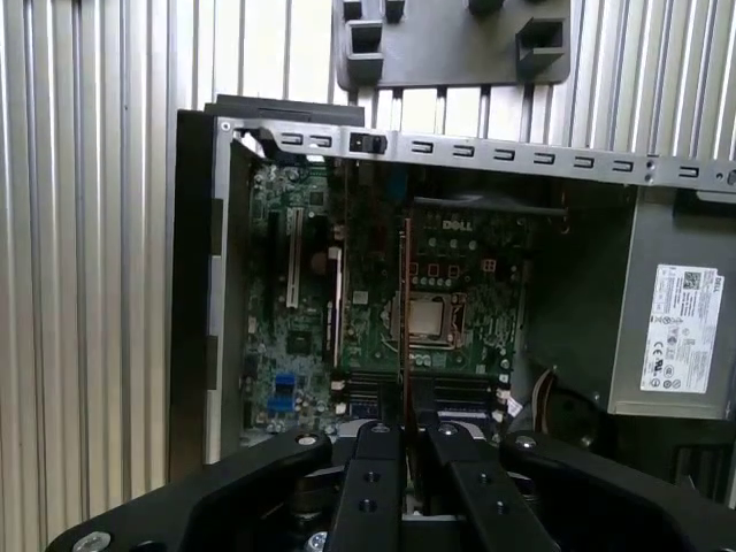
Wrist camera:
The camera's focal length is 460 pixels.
**Question:** How far does the motherboard at (299,334) lie from the point of view of this shot?
1. 0.28 m 2. 0.41 m 3. 0.20 m
**Answer:** 2

**Question:** i need the depth for the point at (514,127)
1. 0.20 m 2. 0.41 m
**Answer:** 2

**Question:** What's the 3D distance the point at (145,246) to the motherboard at (299,334)?
1. 0.33 m 2. 0.16 m
**Answer:** 2

**Question:** Estimate the distance that separates the point at (33,478) and the point at (514,127).
1. 1.76 m 2. 1.20 m 3. 0.82 m 4. 0.56 m
**Answer:** 4

**Question:** Please give distance of the point at (231,136) from the point at (159,409).
1. 0.17 m 2. 0.30 m
**Answer:** 2

**Question:** How far apart, point to point, are the point at (595,136) and the point at (119,431)?
1. 0.25 m 2. 0.52 m
**Answer:** 2

**Question:** Quick one: depth of the point at (33,478)?
1. 0.29 m 2. 0.43 m
**Answer:** 2

